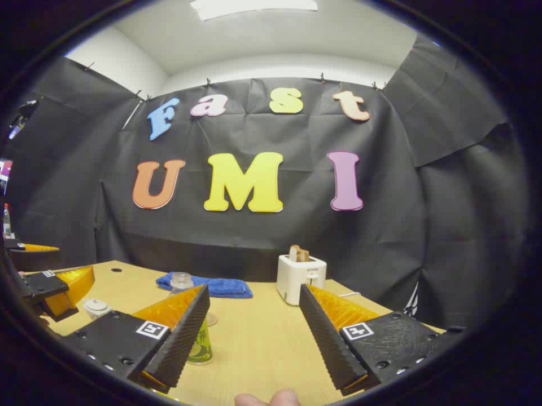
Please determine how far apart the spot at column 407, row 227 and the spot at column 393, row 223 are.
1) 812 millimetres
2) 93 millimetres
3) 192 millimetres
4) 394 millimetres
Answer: 2
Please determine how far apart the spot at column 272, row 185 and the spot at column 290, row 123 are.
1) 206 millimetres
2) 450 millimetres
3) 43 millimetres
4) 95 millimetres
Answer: 2
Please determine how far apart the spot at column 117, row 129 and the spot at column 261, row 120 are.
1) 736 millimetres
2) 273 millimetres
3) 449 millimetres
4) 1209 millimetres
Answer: 4
